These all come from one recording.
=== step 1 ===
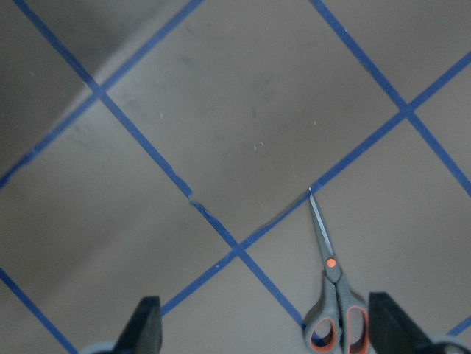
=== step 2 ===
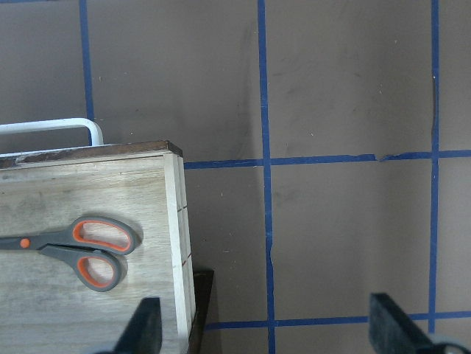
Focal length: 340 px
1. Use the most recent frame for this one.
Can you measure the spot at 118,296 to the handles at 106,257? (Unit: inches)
About 1.8 inches
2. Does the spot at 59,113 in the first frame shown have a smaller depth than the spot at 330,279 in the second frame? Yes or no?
Yes
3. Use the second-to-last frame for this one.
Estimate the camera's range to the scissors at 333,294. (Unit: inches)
About 15.2 inches
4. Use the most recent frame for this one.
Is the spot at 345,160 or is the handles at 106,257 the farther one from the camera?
The spot at 345,160
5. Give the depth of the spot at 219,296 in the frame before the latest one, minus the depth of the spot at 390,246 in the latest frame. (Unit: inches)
-3.7 inches
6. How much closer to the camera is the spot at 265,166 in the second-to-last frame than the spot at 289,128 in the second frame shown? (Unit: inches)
3.8 inches
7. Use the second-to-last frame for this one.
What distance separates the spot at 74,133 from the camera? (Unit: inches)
About 15.1 inches
